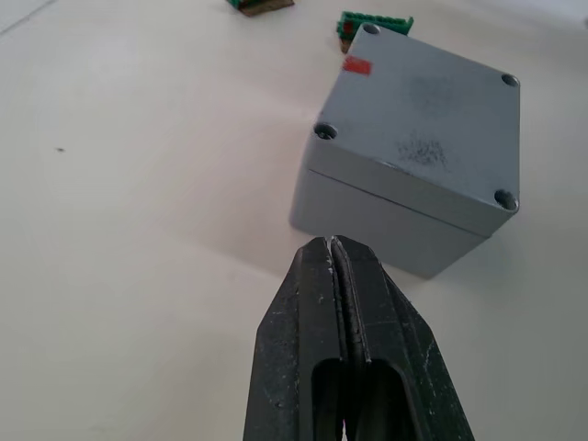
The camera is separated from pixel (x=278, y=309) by 2.7 in.
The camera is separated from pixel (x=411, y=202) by 4.6 in.
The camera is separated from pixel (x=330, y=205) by 5.1 in.
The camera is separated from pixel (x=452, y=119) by 5.0 in.
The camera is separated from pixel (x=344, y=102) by 4.8 in.
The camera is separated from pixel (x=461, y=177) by 4.4 in.
